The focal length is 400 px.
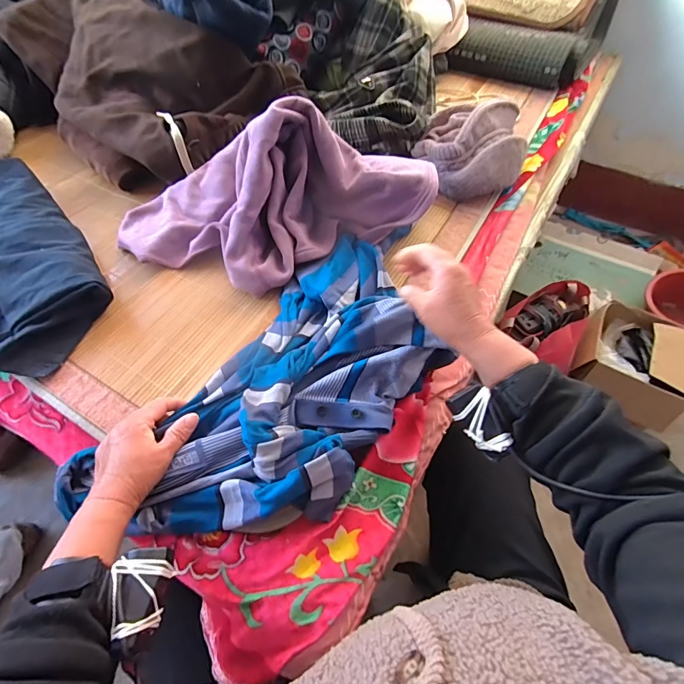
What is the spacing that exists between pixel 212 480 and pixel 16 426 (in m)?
0.29

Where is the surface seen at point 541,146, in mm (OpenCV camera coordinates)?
(391, -384, 783)

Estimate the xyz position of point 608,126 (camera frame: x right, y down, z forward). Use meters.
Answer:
(0.840, -0.680, 1.257)

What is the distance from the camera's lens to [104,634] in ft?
0.95

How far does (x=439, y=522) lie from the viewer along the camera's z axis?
1.775 feet

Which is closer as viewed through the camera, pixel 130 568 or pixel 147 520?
pixel 130 568

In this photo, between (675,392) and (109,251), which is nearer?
(109,251)

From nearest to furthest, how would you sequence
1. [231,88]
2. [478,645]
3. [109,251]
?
1. [478,645]
2. [109,251]
3. [231,88]

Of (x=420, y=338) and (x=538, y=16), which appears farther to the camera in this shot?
(x=538, y=16)

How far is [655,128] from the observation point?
3.894 ft

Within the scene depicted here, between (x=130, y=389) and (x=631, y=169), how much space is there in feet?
5.21

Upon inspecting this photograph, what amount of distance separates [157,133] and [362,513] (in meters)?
0.64

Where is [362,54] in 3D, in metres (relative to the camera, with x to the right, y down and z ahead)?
(0.042, -0.592, 0.820)

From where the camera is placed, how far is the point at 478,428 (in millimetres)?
368

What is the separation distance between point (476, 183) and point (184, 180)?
1.544 ft

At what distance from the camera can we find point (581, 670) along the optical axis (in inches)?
8.07

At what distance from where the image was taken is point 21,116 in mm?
831

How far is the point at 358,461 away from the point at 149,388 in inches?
10.56

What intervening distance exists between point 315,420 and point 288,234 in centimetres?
27.2

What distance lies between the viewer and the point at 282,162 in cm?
55.1

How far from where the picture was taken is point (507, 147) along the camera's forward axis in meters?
0.66

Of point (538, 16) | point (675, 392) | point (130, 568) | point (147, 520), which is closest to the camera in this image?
point (130, 568)

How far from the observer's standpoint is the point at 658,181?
1.28 m
